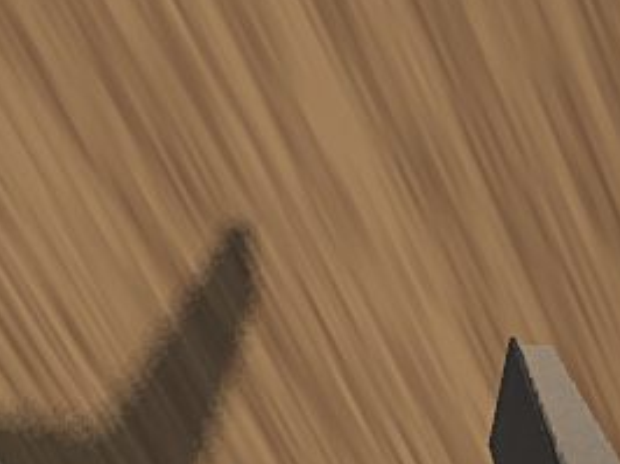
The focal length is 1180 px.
Relative to the camera, the point at (220, 388) sits at a depth of 25.9cm.
Looking through the camera, the point at (402, 80) is about 23.7cm away.
As the crow flies, the point at (311, 350) to the point at (12, 131) is 7.8cm.
Measured in 3D, the distance from the point at (402, 80) to the point at (374, 59) is 0.7cm.
The point at (12, 131) appears at a camera distance of 23.9cm.
